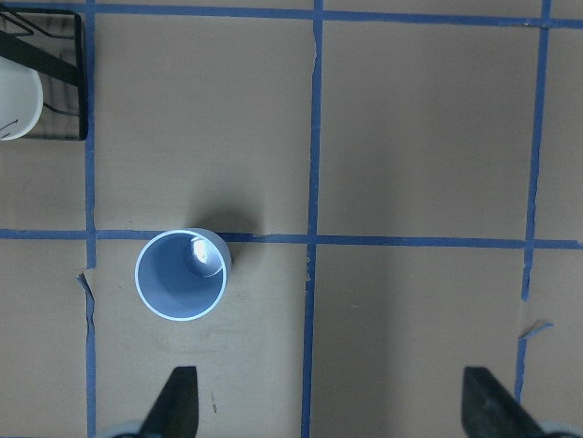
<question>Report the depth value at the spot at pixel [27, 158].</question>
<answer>Roughly 47.0 cm.</answer>
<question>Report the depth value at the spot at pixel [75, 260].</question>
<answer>Roughly 47.8 cm.</answer>
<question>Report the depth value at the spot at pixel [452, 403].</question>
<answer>Roughly 49.3 cm.</answer>
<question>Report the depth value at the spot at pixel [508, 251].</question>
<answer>Roughly 48.2 cm.</answer>
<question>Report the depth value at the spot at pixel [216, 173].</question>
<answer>Roughly 47.3 cm.</answer>
